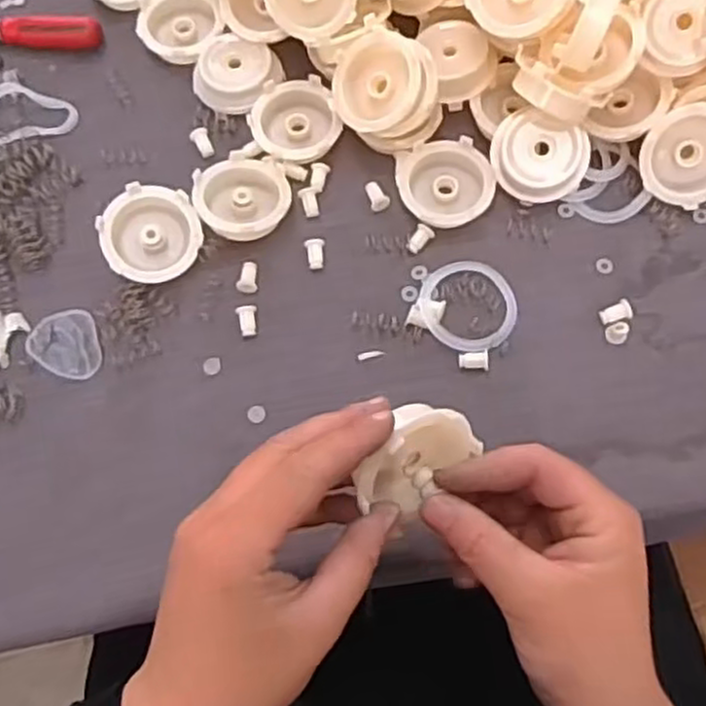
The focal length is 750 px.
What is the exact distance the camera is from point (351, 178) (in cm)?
44.6

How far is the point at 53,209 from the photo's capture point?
44.3 centimetres

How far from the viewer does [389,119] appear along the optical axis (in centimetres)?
42.0

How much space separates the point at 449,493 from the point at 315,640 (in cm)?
7.1

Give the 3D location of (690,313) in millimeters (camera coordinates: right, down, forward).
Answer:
(187, -22, 416)

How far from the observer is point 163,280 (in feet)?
1.368

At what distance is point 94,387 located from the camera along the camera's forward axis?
40.6 centimetres

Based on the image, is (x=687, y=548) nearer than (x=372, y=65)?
No

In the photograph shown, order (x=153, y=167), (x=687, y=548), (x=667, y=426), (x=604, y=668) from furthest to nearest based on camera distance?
(x=687, y=548) → (x=153, y=167) → (x=667, y=426) → (x=604, y=668)

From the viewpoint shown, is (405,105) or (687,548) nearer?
(405,105)

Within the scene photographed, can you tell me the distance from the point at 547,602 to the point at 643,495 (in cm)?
13.7

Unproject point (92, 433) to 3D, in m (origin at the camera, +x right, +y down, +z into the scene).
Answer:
(-0.138, 0.043, 0.401)

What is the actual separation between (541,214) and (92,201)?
0.861 feet

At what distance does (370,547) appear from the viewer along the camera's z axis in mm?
276

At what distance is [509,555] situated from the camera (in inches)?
10.69

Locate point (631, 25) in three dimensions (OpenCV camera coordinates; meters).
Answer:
(0.148, -0.174, 0.399)

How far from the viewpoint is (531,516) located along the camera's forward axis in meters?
0.311

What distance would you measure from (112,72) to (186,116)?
0.206 ft

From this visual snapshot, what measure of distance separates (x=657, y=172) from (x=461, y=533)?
0.872 feet

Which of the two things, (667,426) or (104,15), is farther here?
(104,15)

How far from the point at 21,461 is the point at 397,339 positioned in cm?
20.9

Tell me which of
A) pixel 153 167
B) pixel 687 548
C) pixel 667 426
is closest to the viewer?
pixel 667 426

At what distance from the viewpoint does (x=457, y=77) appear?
1.452ft
